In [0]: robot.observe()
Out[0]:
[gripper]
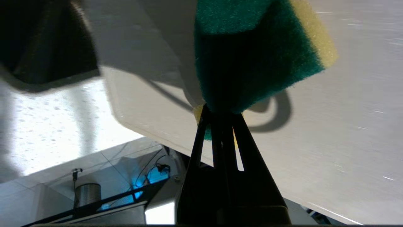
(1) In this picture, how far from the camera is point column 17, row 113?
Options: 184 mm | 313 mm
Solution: 184 mm
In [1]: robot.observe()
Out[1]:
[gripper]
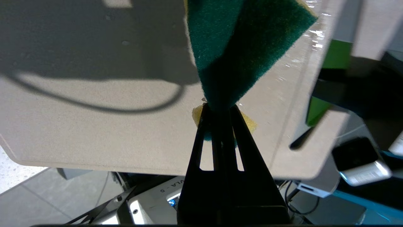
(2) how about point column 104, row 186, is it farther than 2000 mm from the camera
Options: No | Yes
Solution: No
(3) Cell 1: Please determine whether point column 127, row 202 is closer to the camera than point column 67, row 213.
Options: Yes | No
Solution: Yes
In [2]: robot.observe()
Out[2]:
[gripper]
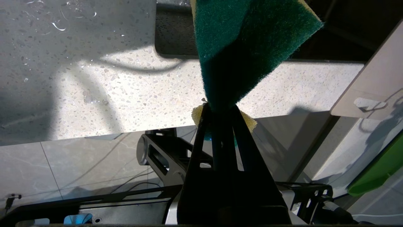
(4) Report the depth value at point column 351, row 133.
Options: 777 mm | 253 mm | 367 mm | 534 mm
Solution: 534 mm
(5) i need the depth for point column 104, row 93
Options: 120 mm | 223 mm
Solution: 223 mm
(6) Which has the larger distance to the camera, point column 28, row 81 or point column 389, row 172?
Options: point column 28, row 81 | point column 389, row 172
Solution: point column 389, row 172
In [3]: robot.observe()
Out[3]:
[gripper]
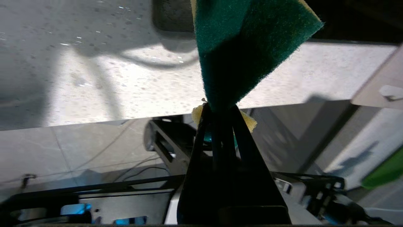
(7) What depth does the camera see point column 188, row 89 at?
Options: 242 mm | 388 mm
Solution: 242 mm
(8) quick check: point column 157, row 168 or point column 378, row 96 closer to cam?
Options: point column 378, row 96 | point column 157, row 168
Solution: point column 378, row 96
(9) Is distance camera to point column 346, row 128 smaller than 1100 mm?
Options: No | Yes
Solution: Yes
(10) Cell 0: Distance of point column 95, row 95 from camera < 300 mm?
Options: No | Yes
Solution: Yes
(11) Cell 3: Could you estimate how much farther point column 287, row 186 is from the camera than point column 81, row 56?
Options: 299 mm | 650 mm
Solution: 299 mm
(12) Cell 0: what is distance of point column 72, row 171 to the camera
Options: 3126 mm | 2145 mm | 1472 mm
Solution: 1472 mm
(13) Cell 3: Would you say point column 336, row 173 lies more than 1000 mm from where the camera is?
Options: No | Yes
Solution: No
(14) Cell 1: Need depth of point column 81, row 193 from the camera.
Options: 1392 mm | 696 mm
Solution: 1392 mm
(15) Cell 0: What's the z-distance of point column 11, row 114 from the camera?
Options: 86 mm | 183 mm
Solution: 183 mm
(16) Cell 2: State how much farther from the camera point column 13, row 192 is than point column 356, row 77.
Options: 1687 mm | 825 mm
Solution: 825 mm
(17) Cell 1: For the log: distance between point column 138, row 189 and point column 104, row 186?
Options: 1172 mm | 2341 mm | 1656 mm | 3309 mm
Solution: 1172 mm
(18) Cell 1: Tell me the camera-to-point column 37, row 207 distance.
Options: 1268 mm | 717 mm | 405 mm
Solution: 1268 mm
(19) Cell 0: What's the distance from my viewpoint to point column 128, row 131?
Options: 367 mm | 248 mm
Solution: 248 mm
